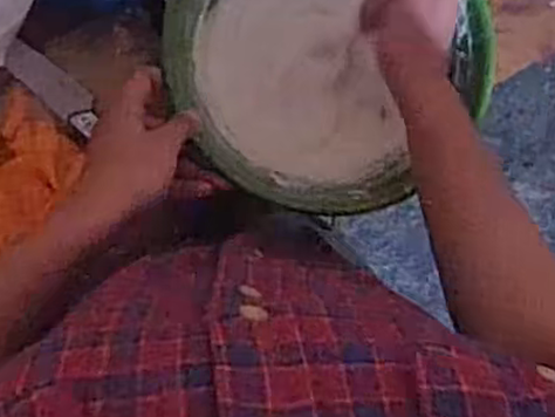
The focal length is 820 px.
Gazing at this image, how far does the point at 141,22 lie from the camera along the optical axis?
619 millimetres

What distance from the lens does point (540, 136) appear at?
1562 mm

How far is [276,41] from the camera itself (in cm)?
67.6

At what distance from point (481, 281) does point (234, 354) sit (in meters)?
0.271

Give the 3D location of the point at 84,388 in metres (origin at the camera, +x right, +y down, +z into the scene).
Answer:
(-0.069, 0.064, 0.305)

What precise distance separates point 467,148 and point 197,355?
0.931 ft

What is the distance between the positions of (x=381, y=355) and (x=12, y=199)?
38.2 cm

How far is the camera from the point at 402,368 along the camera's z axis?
31.5 cm

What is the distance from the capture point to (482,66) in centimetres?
61.6

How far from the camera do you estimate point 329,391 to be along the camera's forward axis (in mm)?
304

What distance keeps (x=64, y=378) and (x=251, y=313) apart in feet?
0.261

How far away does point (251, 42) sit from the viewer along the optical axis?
67.0 centimetres

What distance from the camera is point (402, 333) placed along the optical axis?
339 mm

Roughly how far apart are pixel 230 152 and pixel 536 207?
1.148 metres

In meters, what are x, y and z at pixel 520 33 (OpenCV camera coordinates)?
(0.214, -0.154, 0.705)

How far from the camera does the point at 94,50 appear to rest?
2.049 ft

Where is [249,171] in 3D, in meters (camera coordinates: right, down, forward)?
(-0.020, -0.027, 0.595)
